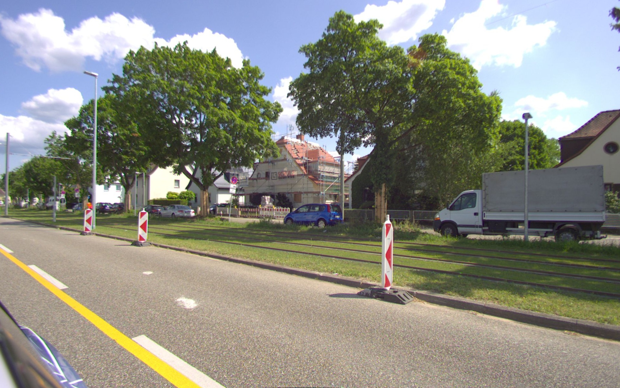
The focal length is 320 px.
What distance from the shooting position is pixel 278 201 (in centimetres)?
3876

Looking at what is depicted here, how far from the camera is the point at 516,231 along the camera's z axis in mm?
12848

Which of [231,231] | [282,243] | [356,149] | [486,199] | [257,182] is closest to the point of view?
[282,243]

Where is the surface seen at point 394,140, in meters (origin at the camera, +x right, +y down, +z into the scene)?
(4.67, -2.63, 16.78)

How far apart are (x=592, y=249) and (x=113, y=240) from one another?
17.0m

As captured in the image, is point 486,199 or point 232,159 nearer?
point 486,199

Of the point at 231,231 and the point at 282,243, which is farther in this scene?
the point at 231,231

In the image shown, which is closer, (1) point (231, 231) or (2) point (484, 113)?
(2) point (484, 113)

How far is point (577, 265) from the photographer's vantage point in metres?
7.83

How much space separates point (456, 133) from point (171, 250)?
484 inches

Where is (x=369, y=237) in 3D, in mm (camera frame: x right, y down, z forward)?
(2829, 1920, 14179)

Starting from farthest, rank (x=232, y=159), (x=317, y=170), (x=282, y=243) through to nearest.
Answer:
(x=317, y=170) > (x=232, y=159) > (x=282, y=243)

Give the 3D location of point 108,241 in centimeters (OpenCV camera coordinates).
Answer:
(-801, 190, 1310)

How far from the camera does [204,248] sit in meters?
10.3

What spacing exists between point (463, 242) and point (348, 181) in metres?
22.3

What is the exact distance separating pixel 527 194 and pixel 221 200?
1729 inches

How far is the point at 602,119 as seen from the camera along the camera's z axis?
23671 mm

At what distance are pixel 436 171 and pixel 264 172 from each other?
84.6ft

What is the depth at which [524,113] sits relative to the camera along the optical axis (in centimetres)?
1154

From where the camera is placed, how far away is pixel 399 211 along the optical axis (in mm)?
24083

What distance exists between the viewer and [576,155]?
2188 cm

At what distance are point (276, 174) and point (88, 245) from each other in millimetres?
28760

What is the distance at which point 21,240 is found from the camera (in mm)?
13064
